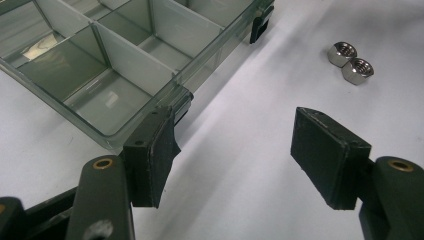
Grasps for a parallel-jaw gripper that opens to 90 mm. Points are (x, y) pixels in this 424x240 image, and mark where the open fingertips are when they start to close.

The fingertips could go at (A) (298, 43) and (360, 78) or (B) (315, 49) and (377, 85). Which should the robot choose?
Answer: B

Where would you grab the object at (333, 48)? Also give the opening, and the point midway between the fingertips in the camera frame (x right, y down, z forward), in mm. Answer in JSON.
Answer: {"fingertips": [[313, 59], [377, 72]], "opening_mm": 64, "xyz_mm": [123, -50, 198]}

